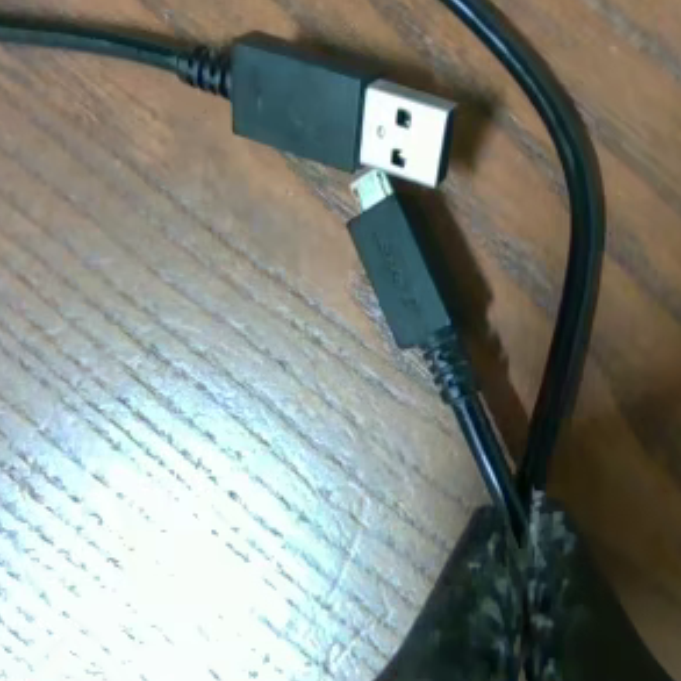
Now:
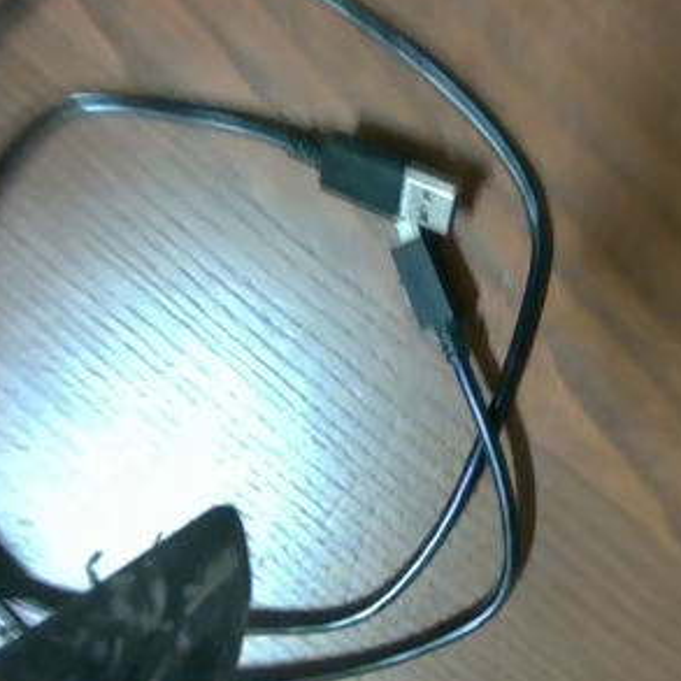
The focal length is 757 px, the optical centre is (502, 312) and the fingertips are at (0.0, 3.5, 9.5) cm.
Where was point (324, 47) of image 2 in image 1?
out of view
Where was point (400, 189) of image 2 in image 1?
[359, 118]
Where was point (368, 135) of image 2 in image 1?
[308, 47]
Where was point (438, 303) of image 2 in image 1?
[424, 302]
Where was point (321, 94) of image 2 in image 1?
out of view
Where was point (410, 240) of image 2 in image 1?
[377, 203]
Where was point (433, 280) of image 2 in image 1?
[415, 264]
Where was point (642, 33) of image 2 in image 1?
out of view
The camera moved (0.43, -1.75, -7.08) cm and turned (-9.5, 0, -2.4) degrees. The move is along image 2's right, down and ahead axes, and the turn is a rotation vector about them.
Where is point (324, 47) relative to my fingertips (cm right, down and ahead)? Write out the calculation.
Same point in image 1: out of view, so can't triangulate
Estimated depth ≈ 17.6 cm
Right of the camera = (x − centre x) × depth / focal length = (324 − 502) × 17.6 / 757 = -4.1 cm
Down from the camera = (y − centre y) × depth / focal length = (47 − 312) × 17.6 / 757 = -6.2 cm
From the fingertips = (right, down, depth) − fingertips = (-4.1, -6.2, 17.6) − (0.0, 3.5, 9.5) = (-4.1, -9.7, 8.1) cm
Between the fingers? no
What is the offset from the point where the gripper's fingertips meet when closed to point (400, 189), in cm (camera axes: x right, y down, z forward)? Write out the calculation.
Same point in image 1: (359, 118)
Lens distortion: small
With the camera's turn undone = (359, 118) rotated by (9.5, 0, 2.4) degrees = (362, -29)
Disparity in y = -29 − 189 = -218 px
Pixels from centre = -29 − 312 = -341 px
Depth = (focal length × move down − pixels from centre × move ahead) / disparity = (757 × (-1.75) − (-341) × (-7.08)) / (-218) = (-1324.75 − 2414.28) / (-218) = -3739.03 / (-218) = 17.2 cm
Right of the camera = (x − centre x) × depth / focal length = (400 − 502) × 17.2 / 757 = -2.3 cm
Down from the camera = (y − centre y) × depth / focal length = (189 − 312) × 17.2 / 757 = -2.8 cm
From the fingertips = (right, down, depth) − fingertips = (-2.3, -2.8, 17.2) − (0.0, 3.5, 9.5) = (-2.3, -6.3, 7.7) cm
Between the fingers? no
